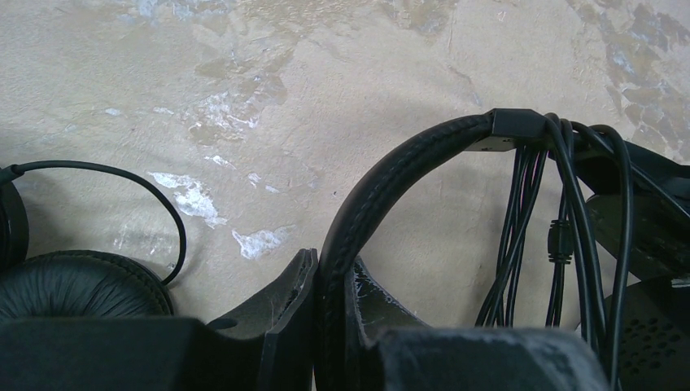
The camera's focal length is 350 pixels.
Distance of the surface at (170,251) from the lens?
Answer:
The surface at (170,251) sits about 163 millimetres away.
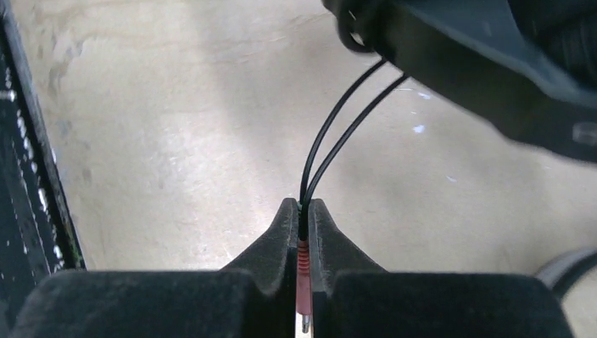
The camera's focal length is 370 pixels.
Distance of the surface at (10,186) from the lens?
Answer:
The surface at (10,186) sits about 243 millimetres away.
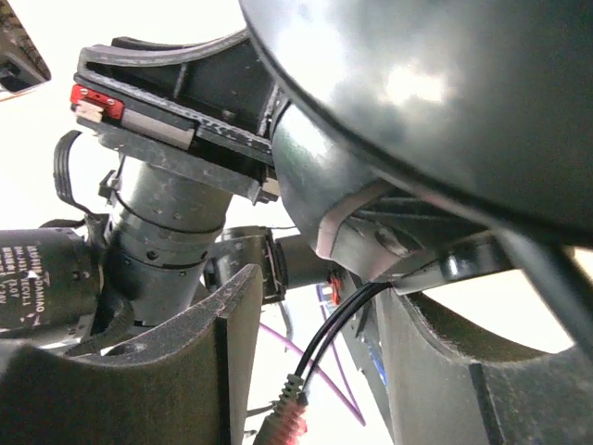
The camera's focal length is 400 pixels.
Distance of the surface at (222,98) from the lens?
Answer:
The surface at (222,98) sits about 181 millimetres away.
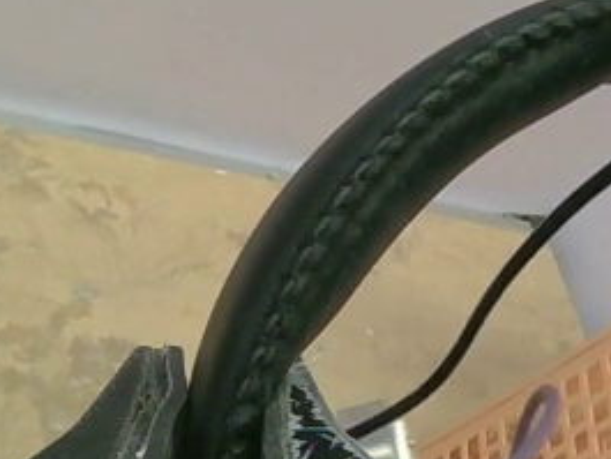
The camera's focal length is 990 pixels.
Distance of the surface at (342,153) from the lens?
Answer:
The surface at (342,153) sits about 119 millimetres away.
